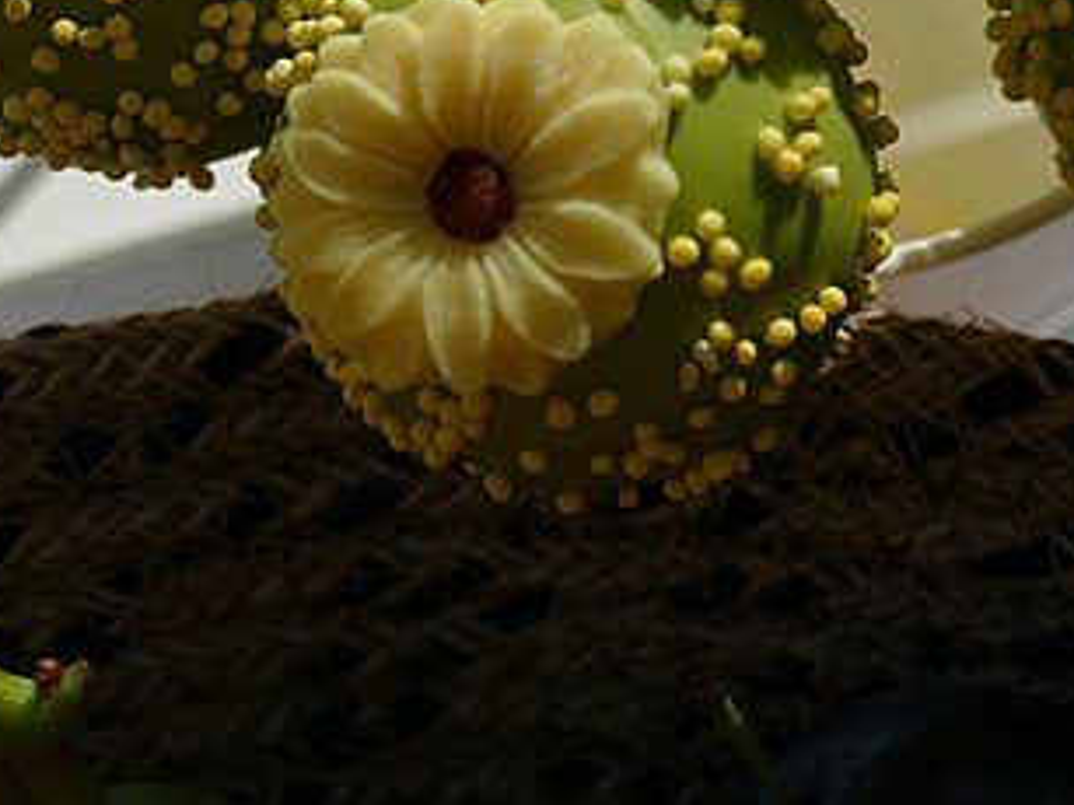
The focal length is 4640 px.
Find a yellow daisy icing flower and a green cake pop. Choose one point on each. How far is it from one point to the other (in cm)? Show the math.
Yellow daisy icing flower: pixel (470, 190), depth ≈ 26.8 cm
Green cake pop: pixel (575, 190), depth ≈ 26.7 cm
Offset in the image plane ≈ 0.6 cm
Depth offset = 26.8 - 26.7 = 0.1 cm
Distance = sqrt(offset in the image plane^2 + depth offset^2) = sqrt(0.6^2 + 0.1^2) = 0.6 cm
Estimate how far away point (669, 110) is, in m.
0.272
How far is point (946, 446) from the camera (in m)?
0.311
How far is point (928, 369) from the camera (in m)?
0.306
